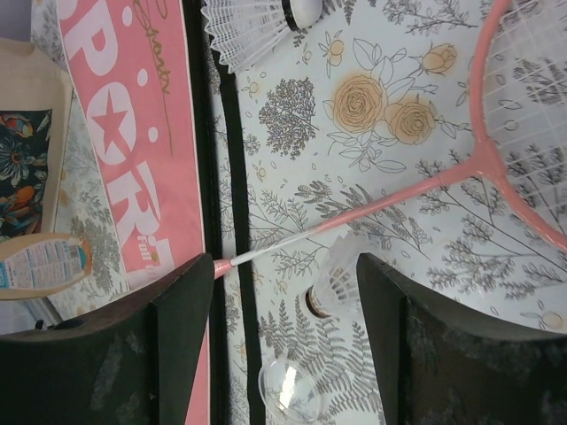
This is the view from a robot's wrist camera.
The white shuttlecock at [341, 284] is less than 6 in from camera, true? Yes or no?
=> No
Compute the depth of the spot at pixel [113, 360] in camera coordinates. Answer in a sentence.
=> Its depth is about 2.6 in.
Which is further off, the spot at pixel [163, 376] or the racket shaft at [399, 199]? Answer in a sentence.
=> The racket shaft at [399, 199], it's more distant.
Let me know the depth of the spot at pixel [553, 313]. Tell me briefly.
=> Close to 7.5 in.
